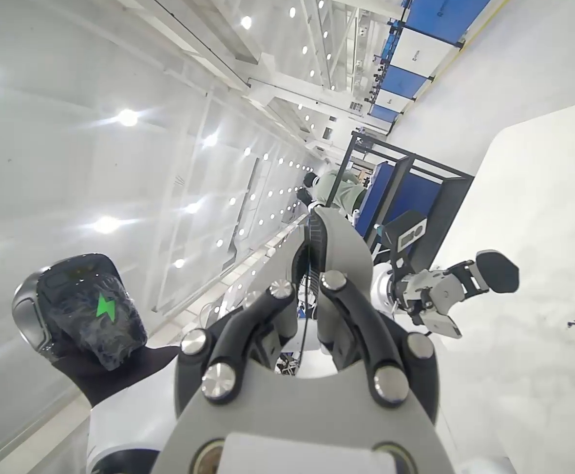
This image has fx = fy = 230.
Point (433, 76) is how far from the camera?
I'd estimate 417.1 centimeters.

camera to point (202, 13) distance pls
It's 301.6 centimeters away.

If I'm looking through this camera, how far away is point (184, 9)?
Roughly 283.4 centimeters.

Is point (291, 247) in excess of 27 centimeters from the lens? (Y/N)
N.

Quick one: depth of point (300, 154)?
Roughly 643.7 centimeters.

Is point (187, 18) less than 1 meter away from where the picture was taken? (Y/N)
N.

